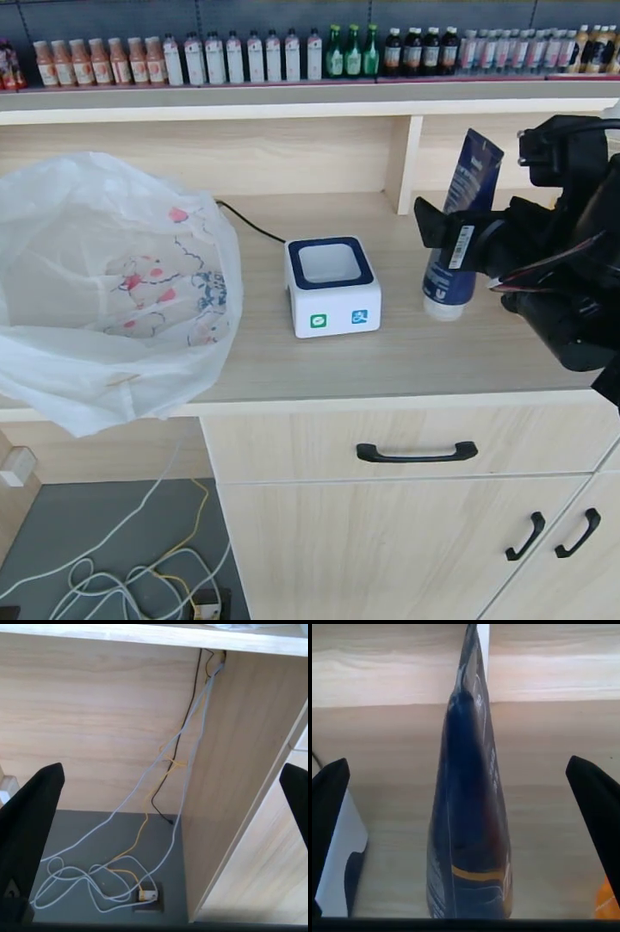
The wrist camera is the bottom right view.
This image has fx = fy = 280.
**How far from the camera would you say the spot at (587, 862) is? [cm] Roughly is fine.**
24 centimeters

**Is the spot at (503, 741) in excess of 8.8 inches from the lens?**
yes

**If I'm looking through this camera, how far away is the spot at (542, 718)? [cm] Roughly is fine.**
42 centimeters

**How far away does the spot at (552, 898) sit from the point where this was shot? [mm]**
219 millimeters

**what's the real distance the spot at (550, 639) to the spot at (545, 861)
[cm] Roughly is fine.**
33 centimeters

